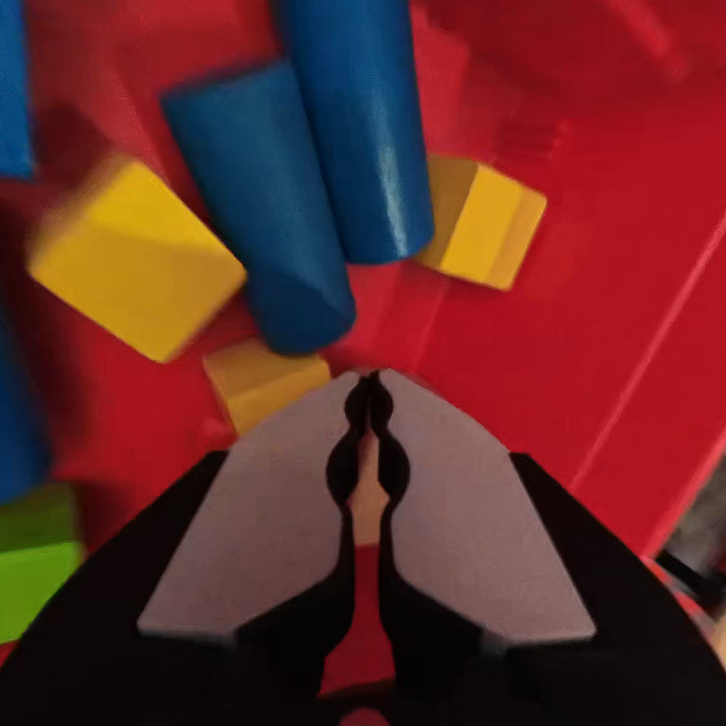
Q: Which is nearer to us in this shot, the spot at pixel <326, 261> or the spot at pixel <481, 55>?
A. the spot at pixel <481, 55> B. the spot at pixel <326, 261>
A: B
Q: Need depth of the spot at pixel <146, 348> from the camera.
A. 0.429 metres B. 0.214 metres C. 0.107 metres
A: C
Q: How far away does the spot at pixel <209, 471> sit from the point where this was shot?
A. 0.373 metres B. 0.182 metres C. 0.766 metres D. 0.089 metres
A: D
Q: Going by depth from the camera, is the spot at pixel <24, 434> the nearer one relative to the spot at pixel <149, 375>?
A. No B. Yes
A: B
Q: If you stretched a string from the spot at pixel <24, 434> straight to the spot at pixel <481, 55>, how long would it be?
A. 0.158 metres B. 0.297 metres
A: A
Q: How far would I have to move to get from the spot at pixel <209, 471> to the spot at pixel <406, 241> in a straight line?
A. 0.155 metres B. 0.630 metres C. 0.077 metres D. 0.313 metres
A: C
